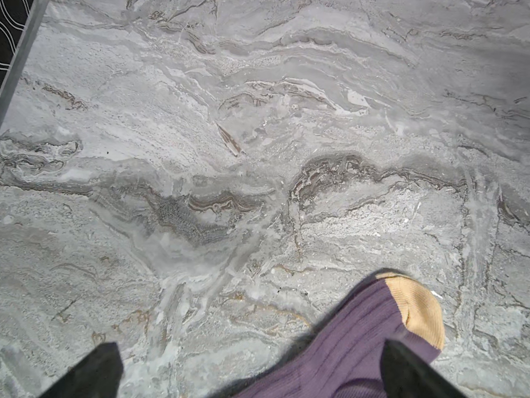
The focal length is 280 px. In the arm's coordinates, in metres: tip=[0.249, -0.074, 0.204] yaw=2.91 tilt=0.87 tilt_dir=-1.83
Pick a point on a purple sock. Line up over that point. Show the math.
Purple sock: at (312, 397)
Where the gripper would land: (245, 343)
Gap right in the picture ~ 0.063 m
Gap up in the picture ~ -0.044 m
Picture right, in the arm's axes = (cos(yaw), sin(yaw)) = (cos(2.91), sin(2.91)) = (-0.973, 0.230)
Picture up, in the arm's axes = (-sin(yaw), cos(yaw)) = (-0.230, -0.973)
Move = gap right * picture right + gap up * picture up = 0.063 * (-0.973, 0.230) + (-0.044) * (-0.230, -0.973) = (-0.051, 0.057) m
Goal = tip + move = (0.249, -0.074) + (-0.051, 0.057) = (0.198, -0.017) m
Distance to move = sqrt((-0.051)**2 + 0.057**2) = 0.076 m
Lined up already (within 0.02 m)? 0.076 >= 0.02, so no
